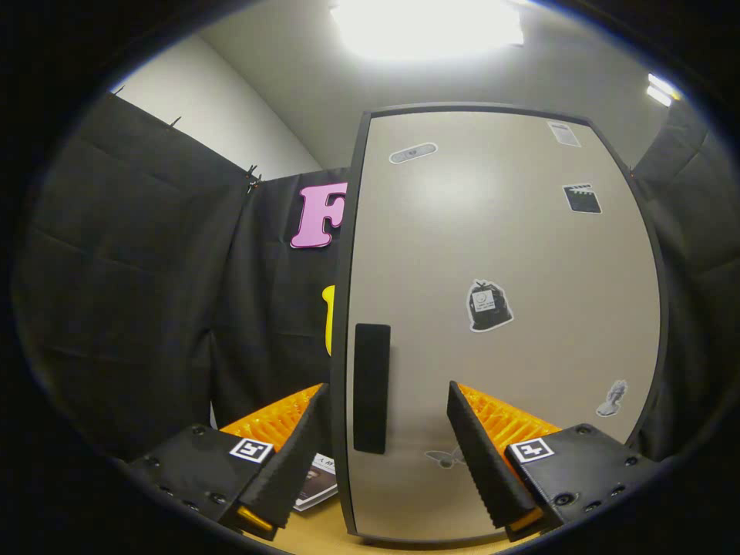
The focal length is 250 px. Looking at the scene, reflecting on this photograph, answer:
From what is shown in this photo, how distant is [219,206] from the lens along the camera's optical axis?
0.934 m

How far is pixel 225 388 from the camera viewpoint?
0.780 m

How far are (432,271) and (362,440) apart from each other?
0.622 feet

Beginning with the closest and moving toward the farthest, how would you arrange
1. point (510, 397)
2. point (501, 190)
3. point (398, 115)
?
1. point (510, 397)
2. point (501, 190)
3. point (398, 115)

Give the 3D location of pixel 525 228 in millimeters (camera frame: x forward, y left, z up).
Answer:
(200, -150, 56)

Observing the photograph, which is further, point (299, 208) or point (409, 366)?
point (299, 208)

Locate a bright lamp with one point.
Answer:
(428, 23)

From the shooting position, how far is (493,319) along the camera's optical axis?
7.58 inches

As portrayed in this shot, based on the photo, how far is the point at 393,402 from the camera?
19.9 centimetres

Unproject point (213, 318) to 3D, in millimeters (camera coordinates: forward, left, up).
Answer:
(872, 669, -191)

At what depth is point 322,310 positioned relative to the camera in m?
0.831

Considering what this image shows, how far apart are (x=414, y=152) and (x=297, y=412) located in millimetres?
311

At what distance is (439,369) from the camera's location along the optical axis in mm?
196

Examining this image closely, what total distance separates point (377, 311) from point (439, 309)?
0.058 m

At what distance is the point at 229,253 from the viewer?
3.084 ft

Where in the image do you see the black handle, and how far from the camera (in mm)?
(371, 385), 184 mm

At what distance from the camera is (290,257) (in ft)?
2.914

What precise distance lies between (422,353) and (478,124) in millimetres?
331

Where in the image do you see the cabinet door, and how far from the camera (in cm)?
(512, 324), 18.6 cm

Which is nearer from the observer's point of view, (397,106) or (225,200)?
(397,106)
